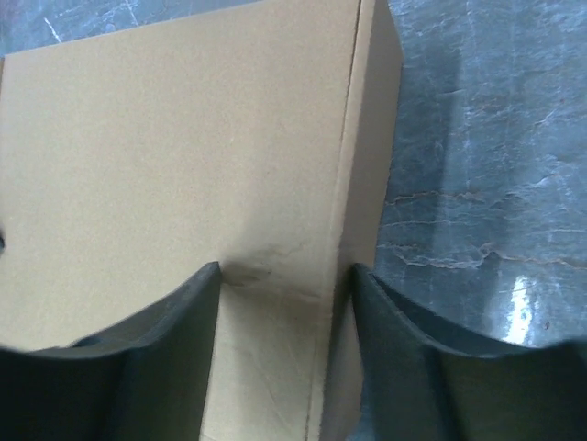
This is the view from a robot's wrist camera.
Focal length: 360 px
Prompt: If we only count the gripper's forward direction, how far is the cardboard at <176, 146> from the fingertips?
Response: around 49 millimetres

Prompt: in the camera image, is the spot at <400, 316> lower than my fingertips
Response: yes

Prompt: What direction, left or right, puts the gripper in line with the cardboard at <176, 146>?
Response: left

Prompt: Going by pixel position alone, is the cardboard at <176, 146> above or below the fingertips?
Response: above

